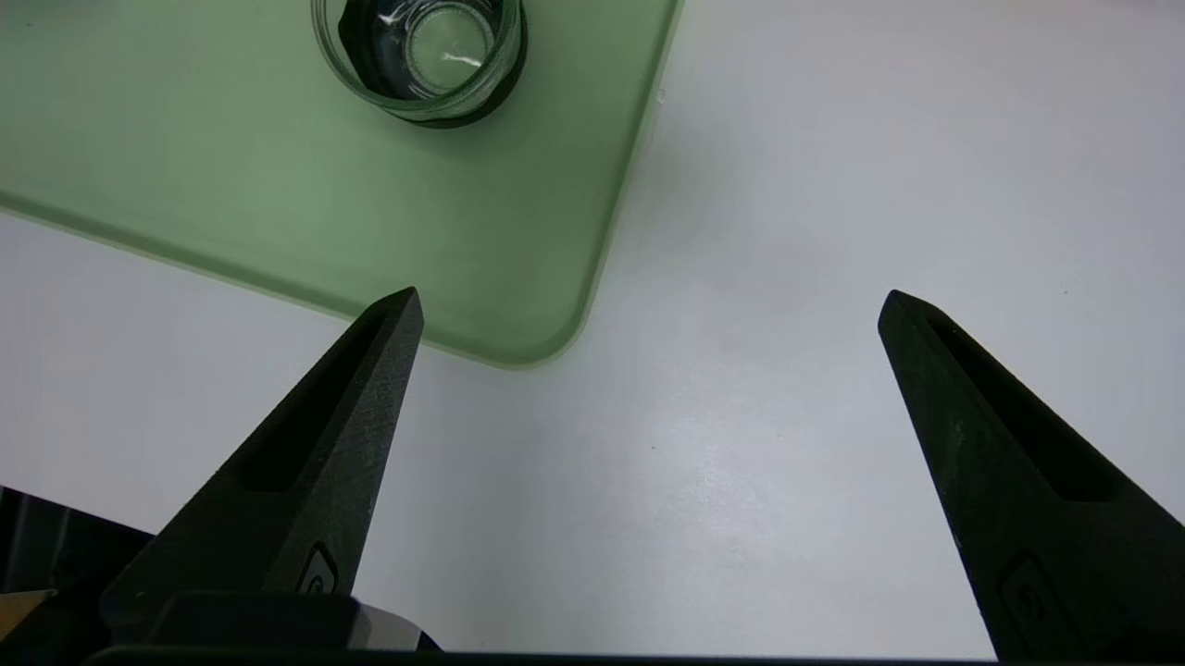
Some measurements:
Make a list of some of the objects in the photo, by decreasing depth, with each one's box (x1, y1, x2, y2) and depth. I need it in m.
1. green tray: [0, 0, 680, 366]; 0.281 m
2. clear glass cup: [311, 0, 527, 127]; 0.271 m

